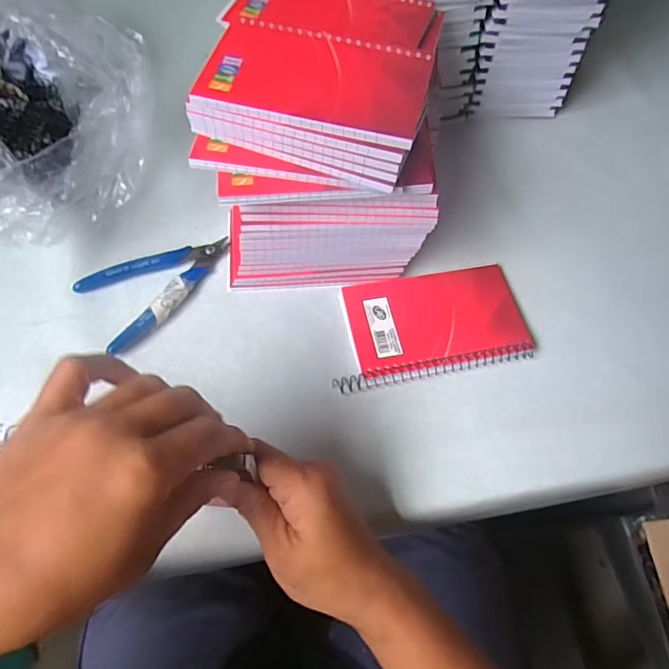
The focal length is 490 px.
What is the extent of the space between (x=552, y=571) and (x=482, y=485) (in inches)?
25.64

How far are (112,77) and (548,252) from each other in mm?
370

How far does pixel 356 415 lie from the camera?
1.122 feet

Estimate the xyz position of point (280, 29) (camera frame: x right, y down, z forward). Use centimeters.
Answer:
(-3.4, -19.2, 31.1)

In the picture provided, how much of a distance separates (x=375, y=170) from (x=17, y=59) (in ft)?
1.230

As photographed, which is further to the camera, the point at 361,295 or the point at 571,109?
the point at 571,109

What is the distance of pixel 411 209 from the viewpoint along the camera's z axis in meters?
0.325

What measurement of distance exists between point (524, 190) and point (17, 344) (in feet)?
1.421

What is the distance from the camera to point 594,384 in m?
0.368

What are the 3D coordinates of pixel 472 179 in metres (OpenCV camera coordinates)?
(0.124, -0.139, 0.443)

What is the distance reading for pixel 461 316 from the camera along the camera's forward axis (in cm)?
37.7

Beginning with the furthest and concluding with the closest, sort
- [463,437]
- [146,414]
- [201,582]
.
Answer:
1. [201,582]
2. [463,437]
3. [146,414]

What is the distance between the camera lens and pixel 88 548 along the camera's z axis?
173mm

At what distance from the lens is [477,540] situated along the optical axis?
0.461m

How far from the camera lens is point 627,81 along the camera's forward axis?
0.515m

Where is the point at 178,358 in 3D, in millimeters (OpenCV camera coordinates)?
(-113, 17, 360)

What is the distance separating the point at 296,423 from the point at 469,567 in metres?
0.234

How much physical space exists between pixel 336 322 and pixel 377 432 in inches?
3.51

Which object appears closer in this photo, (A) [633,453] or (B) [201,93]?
(B) [201,93]

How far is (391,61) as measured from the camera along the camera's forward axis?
0.302 m

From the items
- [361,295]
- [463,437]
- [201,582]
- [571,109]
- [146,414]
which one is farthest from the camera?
[571,109]

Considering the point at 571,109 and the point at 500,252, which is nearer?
the point at 500,252

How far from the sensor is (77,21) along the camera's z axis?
0.346 meters
